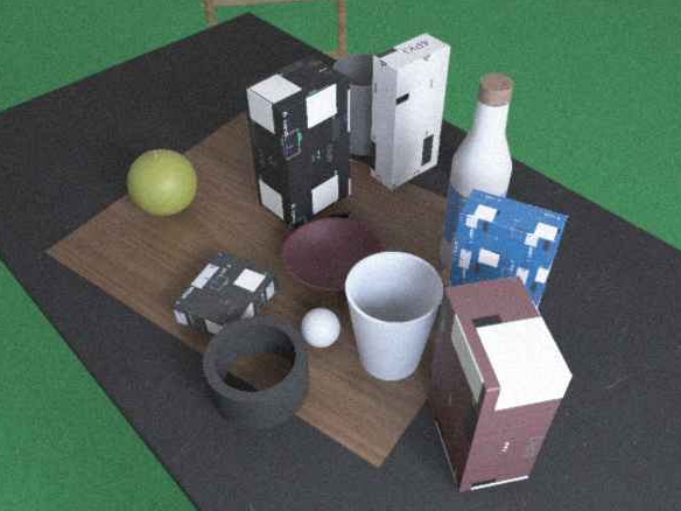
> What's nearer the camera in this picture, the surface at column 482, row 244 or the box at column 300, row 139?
The surface at column 482, row 244.
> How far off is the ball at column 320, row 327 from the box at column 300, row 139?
About 8.3 in.
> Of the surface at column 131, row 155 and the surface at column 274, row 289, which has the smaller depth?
The surface at column 274, row 289.
